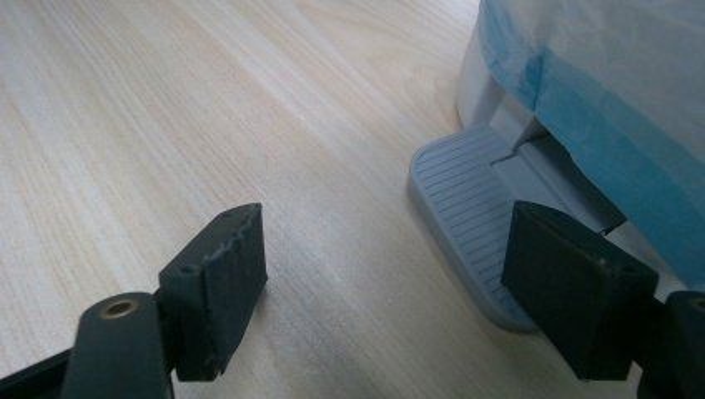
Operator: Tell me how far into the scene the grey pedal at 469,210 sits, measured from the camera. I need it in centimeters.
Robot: Its depth is about 11.6 centimeters.
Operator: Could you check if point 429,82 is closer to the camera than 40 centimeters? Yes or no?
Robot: yes
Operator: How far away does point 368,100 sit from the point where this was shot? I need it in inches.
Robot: About 6.2 inches from the camera.
